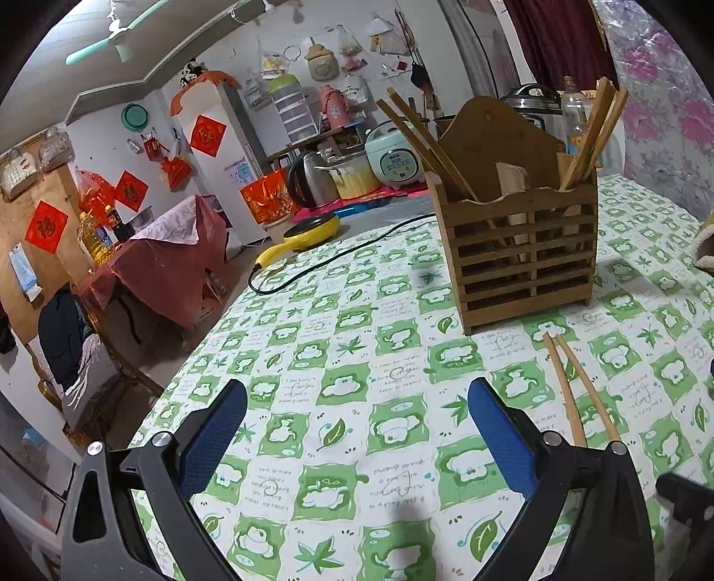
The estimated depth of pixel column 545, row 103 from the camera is 54 cm.
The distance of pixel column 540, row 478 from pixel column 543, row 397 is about 13 cm.
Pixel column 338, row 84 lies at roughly 170 cm from the camera.
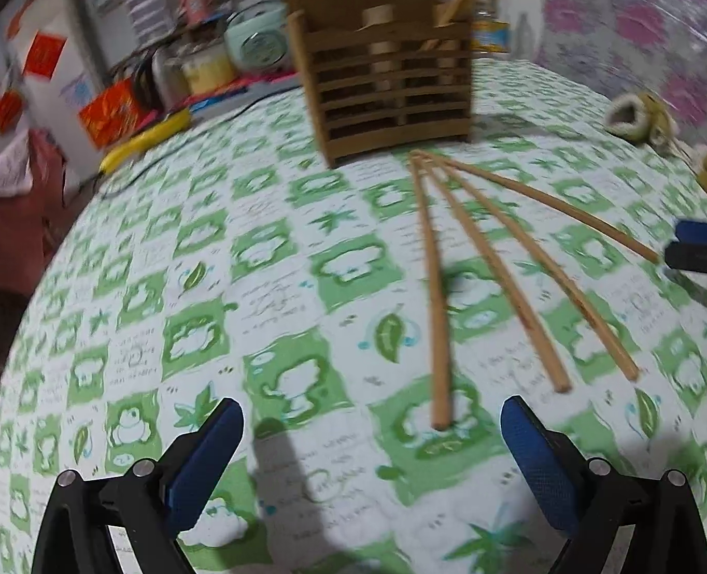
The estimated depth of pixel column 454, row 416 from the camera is 11 cm.
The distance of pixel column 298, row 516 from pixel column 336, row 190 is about 21 cm.
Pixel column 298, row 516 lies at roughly 9 cm from the camera.
